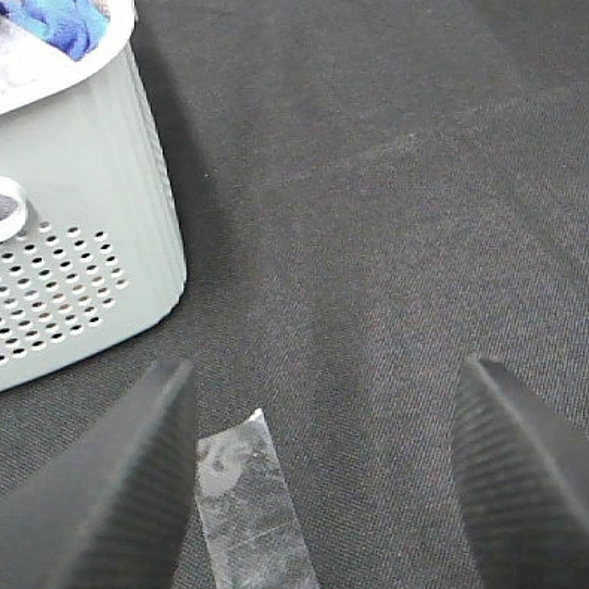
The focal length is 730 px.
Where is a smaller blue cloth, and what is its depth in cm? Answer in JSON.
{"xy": [64, 20], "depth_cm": 50.5}
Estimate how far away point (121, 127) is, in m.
0.33
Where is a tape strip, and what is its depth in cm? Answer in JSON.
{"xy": [260, 558], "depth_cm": 35.7}
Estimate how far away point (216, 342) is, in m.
0.44
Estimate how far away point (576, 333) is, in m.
0.43
